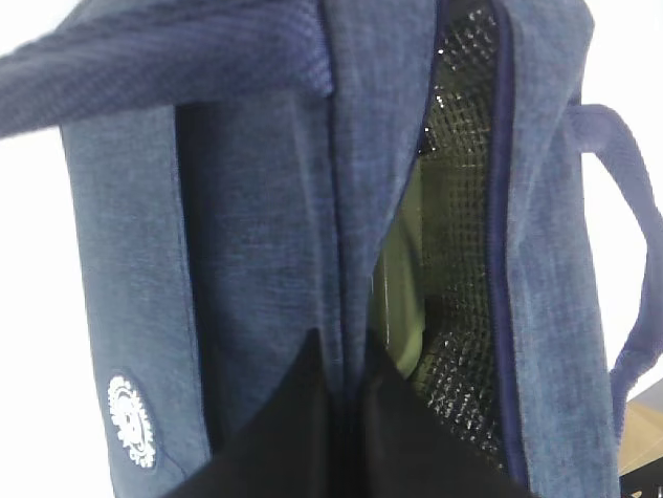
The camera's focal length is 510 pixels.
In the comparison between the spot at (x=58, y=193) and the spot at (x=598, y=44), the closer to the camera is the spot at (x=58, y=193).
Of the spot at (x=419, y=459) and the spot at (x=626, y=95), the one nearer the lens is the spot at (x=419, y=459).
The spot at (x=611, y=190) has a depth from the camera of 17.0 inches.
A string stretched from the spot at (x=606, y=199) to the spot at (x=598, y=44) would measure 4.9 inches.
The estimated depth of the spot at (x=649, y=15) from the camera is 17.0 inches.
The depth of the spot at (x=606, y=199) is 17.0 inches.
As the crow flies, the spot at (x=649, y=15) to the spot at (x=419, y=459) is 19.6 inches.
